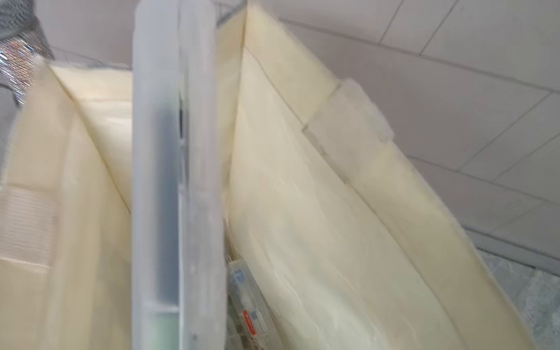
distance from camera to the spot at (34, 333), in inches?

Roughly 5.4 inches from the viewpoint.

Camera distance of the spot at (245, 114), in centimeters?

Approximately 27.2 centimeters.

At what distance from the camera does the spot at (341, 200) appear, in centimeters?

21.8 centimeters, roughly.

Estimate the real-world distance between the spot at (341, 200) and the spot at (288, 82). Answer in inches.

approx 2.9 inches

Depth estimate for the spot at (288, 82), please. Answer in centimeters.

22.0 centimeters from the camera.

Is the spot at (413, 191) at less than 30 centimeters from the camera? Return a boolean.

true

